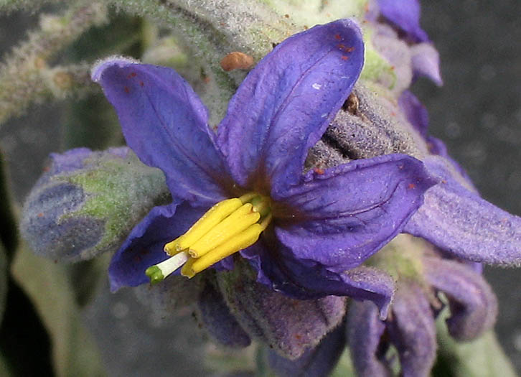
Q: What distance separates the surface at (x=119, y=24) from the camera? Give it in inches.
A: 5.1
Q: Work out how far the brown seed-like object at (x=236, y=61) is from the camera's viewpoint. Give it in inches.
A: 3.7
Q: The purple petal at (x=290, y=104) closer than the surface at (x=5, y=76)?
A: yes
Q: Is the yellow anther at (x=203, y=225) less than 2 in away from where the picture was taken?
A: no
Q: Depth to the flower bud at (x=89, y=202), please. Give it in inches.
A: 3.9
Q: Tell me the distance from the viewpoint to the purple flower at (x=265, y=172). Give it in inches.
A: 3.6
